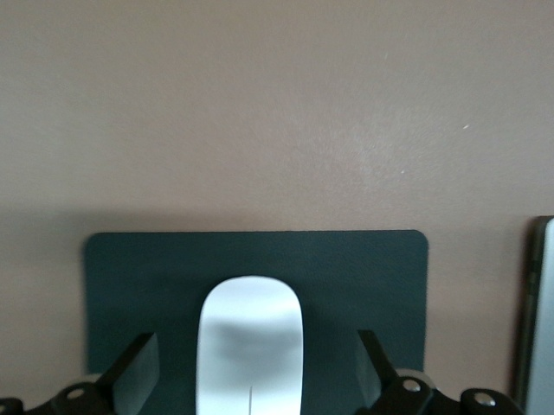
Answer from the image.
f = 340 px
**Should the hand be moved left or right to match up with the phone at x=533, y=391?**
Right

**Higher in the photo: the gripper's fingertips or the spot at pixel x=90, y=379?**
The gripper's fingertips

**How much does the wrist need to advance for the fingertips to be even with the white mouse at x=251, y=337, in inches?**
0.9 inches

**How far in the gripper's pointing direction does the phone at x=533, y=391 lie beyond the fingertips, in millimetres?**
46 millimetres

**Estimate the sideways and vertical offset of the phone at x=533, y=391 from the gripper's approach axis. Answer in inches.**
Right 6.9 inches, down 2.3 inches

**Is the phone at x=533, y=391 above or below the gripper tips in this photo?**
Below

